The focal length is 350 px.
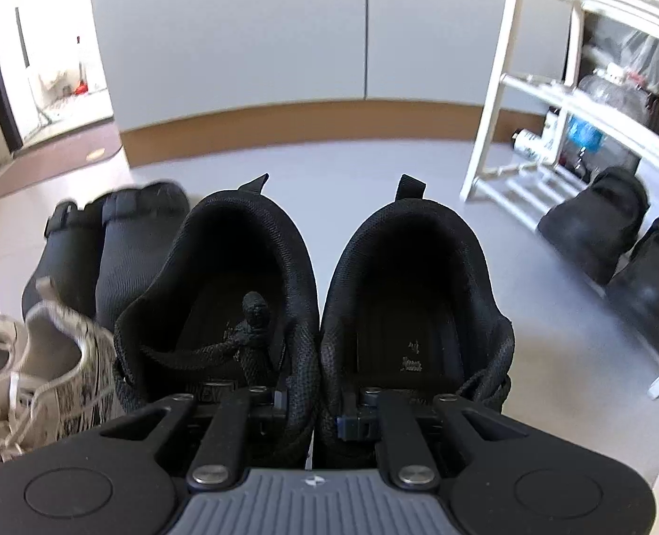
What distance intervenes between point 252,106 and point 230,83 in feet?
0.22

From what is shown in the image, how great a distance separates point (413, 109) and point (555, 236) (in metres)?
0.45

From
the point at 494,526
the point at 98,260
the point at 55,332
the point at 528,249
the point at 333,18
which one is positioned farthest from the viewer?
the point at 333,18

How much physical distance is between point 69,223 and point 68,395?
0.871ft

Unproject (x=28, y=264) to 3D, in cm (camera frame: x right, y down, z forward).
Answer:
(-52.1, -1.4, 43.6)

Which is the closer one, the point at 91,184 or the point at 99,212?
the point at 99,212

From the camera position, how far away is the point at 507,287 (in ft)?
1.29

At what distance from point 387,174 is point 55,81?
2843mm

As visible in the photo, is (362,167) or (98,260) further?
(362,167)

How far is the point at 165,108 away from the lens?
0.57 meters

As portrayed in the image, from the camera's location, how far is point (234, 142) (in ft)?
2.18

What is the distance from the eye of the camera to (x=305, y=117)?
0.65m

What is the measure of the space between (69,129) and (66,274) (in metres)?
1.05

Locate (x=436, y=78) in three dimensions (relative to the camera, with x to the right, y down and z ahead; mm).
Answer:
(221, -390, 619)

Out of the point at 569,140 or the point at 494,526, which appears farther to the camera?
the point at 569,140

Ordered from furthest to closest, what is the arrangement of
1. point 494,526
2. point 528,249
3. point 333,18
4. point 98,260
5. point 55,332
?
point 333,18 > point 528,249 > point 98,260 > point 55,332 > point 494,526

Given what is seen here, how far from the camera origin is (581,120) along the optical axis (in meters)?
0.56

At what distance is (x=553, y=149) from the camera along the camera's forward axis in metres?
0.58

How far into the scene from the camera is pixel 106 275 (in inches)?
12.49

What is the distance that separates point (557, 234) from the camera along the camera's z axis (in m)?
0.34

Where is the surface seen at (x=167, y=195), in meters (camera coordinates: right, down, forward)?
(-0.203, -0.094, 0.401)

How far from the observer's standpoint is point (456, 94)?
0.65 m

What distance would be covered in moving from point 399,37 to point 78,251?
2.111 ft
